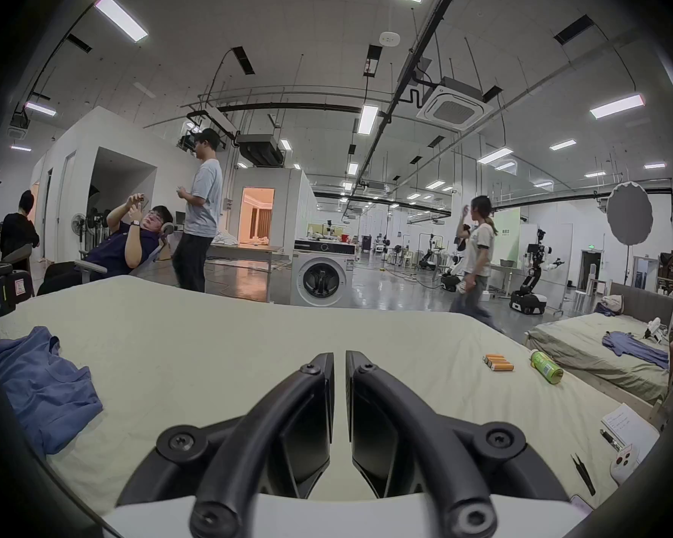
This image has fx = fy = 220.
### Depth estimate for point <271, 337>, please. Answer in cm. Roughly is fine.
about 62 cm

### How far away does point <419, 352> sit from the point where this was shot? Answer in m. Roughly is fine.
about 0.59 m

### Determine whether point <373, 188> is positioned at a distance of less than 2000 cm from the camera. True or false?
true

